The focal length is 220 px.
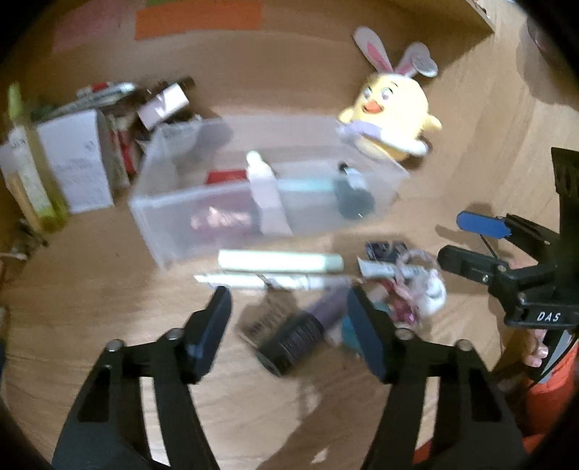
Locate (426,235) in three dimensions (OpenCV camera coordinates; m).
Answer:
(0.182, 0.001, 0.258)

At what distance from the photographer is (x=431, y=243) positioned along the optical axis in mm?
248

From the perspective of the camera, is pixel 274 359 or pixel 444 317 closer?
pixel 274 359

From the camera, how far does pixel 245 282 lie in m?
0.173

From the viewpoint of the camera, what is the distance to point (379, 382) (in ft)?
0.428

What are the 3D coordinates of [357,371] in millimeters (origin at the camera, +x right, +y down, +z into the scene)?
(51, 102, 137)

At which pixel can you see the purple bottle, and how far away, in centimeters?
[304, 325], 13.7 centimeters

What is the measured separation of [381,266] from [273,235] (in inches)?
4.24

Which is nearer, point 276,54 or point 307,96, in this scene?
point 276,54

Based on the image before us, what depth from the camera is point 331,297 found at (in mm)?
161

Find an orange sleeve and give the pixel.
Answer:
[550,394]

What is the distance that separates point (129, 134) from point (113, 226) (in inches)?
5.17

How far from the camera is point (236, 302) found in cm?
16.8

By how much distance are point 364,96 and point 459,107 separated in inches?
7.33

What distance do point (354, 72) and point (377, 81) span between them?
0.080 meters

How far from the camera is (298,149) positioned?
1.052 ft

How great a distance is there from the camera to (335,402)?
120 mm

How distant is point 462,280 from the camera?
8.19 inches

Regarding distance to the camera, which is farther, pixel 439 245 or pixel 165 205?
pixel 439 245
